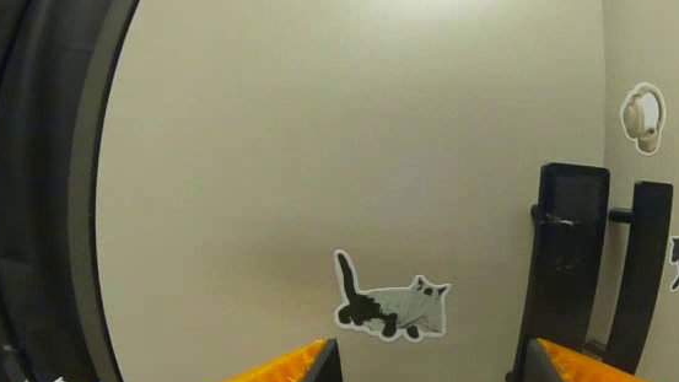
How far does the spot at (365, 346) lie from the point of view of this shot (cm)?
16.3
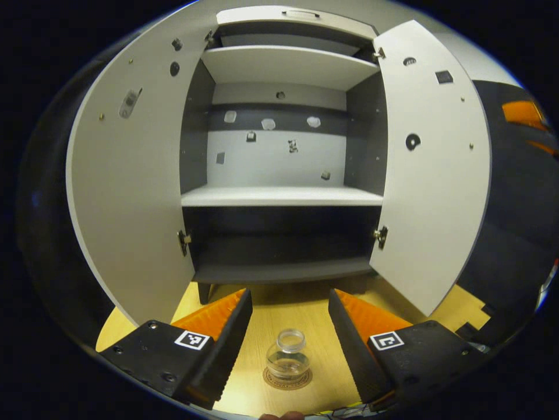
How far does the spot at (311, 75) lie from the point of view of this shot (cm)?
44.1
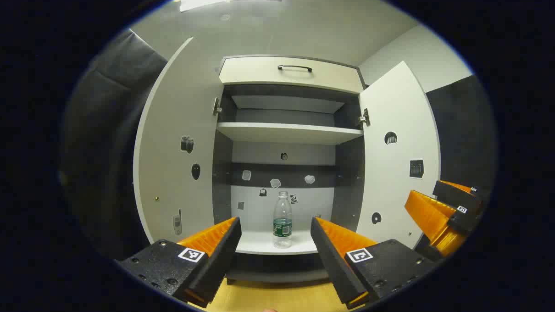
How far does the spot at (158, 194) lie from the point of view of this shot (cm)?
15.9
